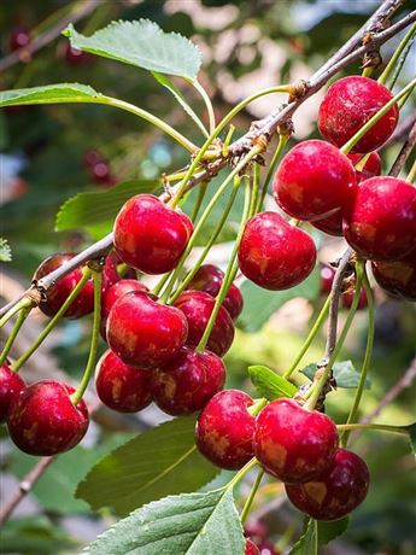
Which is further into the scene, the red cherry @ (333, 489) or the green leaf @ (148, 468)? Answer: the green leaf
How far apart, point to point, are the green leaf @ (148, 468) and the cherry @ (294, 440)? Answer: 9.9 cm
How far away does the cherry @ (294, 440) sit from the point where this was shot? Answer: 33.9 cm
